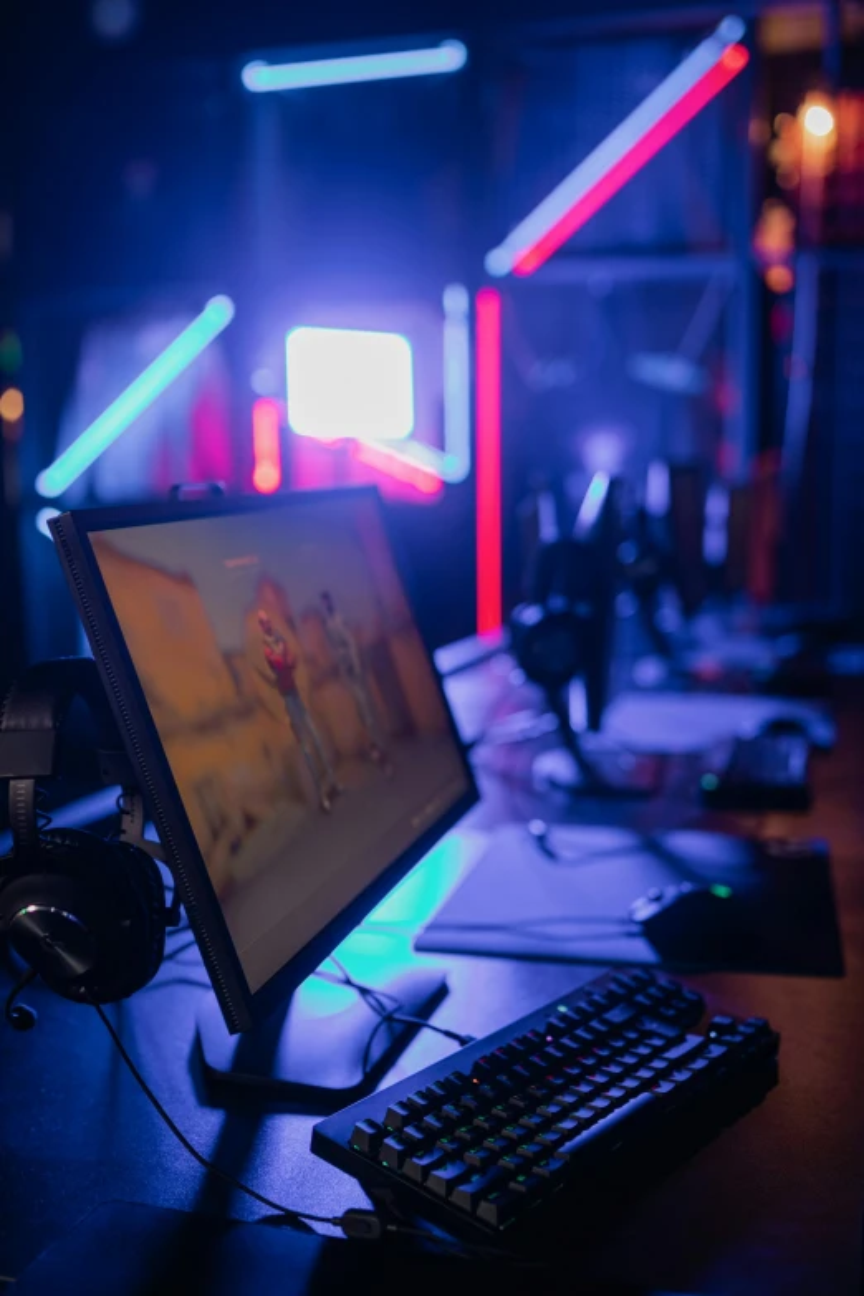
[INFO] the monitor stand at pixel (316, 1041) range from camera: 1.56 m
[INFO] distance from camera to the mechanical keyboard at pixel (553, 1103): 1.38 m
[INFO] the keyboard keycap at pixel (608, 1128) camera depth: 1.35 m
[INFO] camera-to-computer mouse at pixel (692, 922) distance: 1.78 m
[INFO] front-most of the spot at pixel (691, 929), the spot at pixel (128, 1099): the spot at pixel (128, 1099)
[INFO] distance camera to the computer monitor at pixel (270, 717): 1.55 m
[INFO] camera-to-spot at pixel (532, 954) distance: 1.80 m
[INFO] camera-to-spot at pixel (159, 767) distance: 1.36 m
